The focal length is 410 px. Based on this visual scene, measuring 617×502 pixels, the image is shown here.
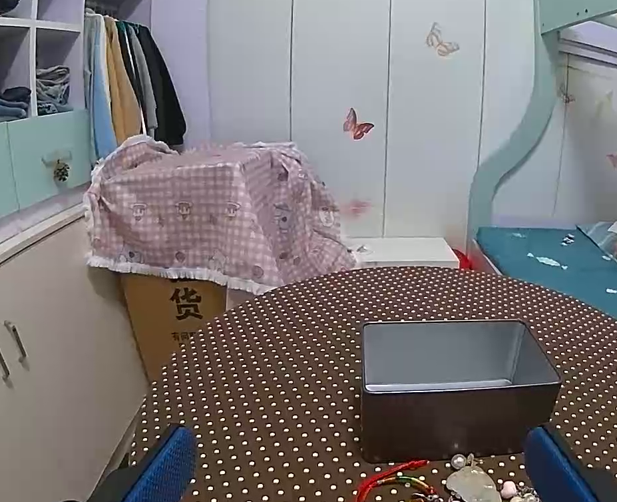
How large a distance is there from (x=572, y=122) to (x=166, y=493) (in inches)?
75.85

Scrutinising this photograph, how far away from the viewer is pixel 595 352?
0.358 metres

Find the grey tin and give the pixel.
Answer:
(454, 383)

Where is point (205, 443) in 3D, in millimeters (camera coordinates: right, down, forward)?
(-87, 150, 295)

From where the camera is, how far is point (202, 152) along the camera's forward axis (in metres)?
1.348

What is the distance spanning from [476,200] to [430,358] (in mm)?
1480

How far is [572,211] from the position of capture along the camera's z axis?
1.593 m

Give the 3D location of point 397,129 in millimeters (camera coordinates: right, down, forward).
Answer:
(351, -511, 1616)

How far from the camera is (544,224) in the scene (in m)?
1.635

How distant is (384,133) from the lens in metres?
1.628

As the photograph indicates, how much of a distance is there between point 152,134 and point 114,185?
450 millimetres

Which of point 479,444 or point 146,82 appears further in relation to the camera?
point 146,82

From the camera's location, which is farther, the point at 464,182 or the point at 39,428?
the point at 464,182

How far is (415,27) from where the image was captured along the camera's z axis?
145.8 centimetres

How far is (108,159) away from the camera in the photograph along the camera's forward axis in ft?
3.642

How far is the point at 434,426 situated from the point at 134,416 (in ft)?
4.003

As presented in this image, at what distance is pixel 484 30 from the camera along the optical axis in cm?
141.4
